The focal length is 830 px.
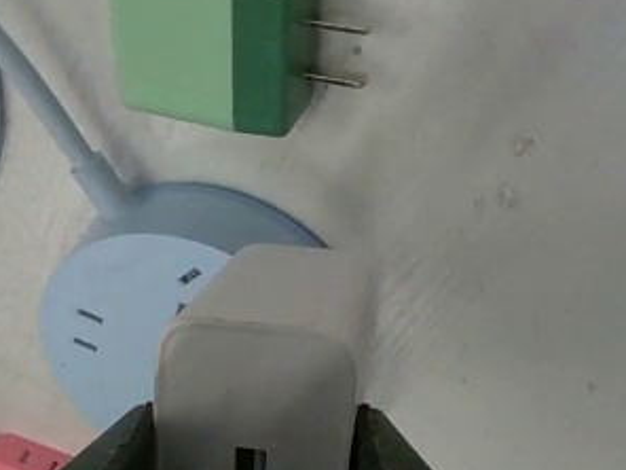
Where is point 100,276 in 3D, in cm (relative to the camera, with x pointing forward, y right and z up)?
(24.0, -6.2, -1.2)

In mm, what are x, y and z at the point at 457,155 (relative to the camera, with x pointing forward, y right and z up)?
(223, 38, 20)

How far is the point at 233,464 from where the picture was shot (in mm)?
128

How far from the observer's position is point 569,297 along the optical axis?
9.26 inches

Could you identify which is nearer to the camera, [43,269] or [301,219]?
[301,219]

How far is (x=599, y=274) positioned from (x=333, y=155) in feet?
0.26

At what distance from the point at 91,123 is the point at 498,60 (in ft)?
0.39

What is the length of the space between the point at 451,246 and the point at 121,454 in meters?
0.14

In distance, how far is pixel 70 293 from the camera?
0.25 meters

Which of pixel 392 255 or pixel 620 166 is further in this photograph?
pixel 392 255

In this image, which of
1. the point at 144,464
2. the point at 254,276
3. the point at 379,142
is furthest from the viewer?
the point at 379,142

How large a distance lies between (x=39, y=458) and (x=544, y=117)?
24.3 centimetres

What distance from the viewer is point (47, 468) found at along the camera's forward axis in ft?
1.08

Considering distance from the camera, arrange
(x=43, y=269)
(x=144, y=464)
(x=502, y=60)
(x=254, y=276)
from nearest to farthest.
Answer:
(x=144, y=464) → (x=254, y=276) → (x=502, y=60) → (x=43, y=269)

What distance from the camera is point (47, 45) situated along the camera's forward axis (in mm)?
238

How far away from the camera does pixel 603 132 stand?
0.21 metres

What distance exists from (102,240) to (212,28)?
0.07 metres

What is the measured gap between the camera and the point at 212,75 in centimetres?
20.0

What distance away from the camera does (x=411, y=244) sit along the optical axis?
0.788ft

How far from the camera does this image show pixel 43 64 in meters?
0.24

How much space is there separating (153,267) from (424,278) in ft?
0.26

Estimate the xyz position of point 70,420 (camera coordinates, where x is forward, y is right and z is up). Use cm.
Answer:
(32.4, -9.7, -7.4)

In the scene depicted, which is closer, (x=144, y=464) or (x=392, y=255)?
(x=144, y=464)
